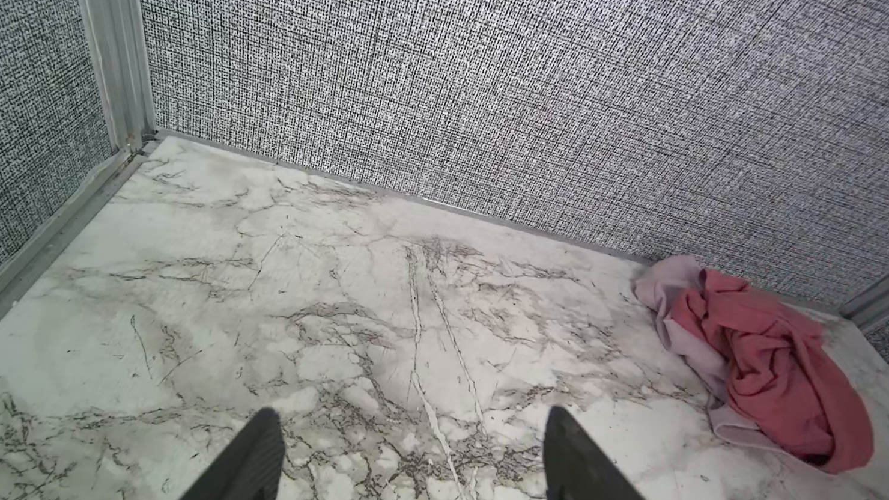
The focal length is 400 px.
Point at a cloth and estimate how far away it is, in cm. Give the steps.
Pixel: (774, 381)
Endpoints: (712, 393), (820, 329)
Apparent size = √((820 - 712)² + (393 - 329)²) = 126 px
Real size ≈ 14.3 cm
Distance from the camera = focal length × real size / apparent size = 400 × 14.3 / 126 = 45.4 cm
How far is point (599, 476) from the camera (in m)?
0.071
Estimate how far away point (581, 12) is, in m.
0.453
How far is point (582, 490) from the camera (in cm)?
7.2
